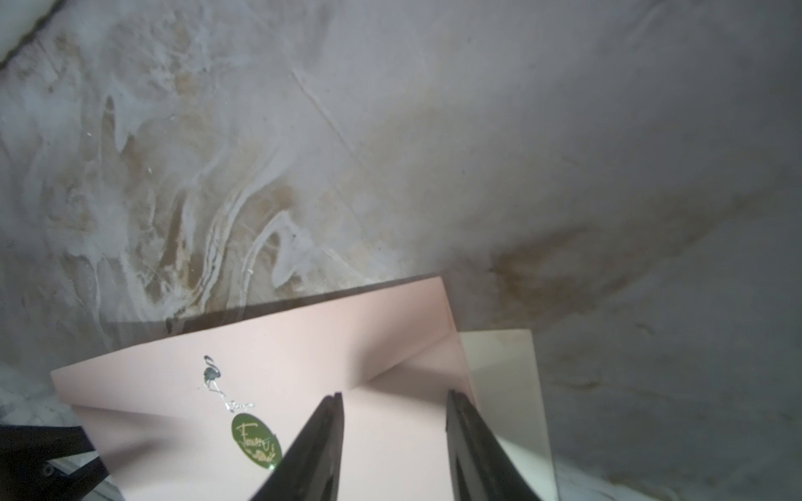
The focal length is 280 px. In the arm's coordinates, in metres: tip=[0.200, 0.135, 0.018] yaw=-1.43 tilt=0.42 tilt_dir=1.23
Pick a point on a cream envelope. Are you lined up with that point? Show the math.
Cream envelope: pixel (374, 347)
Going straight down, the gripper lands at: (403, 394)
Offset right in the picture: about -0.011 m
Offset up in the picture: about 0.016 m
Picture right, in the arm's axes = (cos(yaw), sin(yaw)) = (cos(-1.43), sin(-1.43)) = (0.140, -0.990)
Picture up, in the arm's axes = (-sin(yaw), cos(yaw)) = (0.990, 0.140)
Move = offset right * picture right + offset up * picture up = -0.011 * (0.140, -0.990) + 0.016 * (0.990, 0.140) = (0.014, 0.013) m
Goal = tip + move = (0.200, 0.135) + (0.014, 0.013) = (0.214, 0.148) m
Length of the move = sqrt(0.014^2 + 0.013^2) = 0.019 m
Lined up (within 0.02 m)? 0.019 < 0.02, so yes
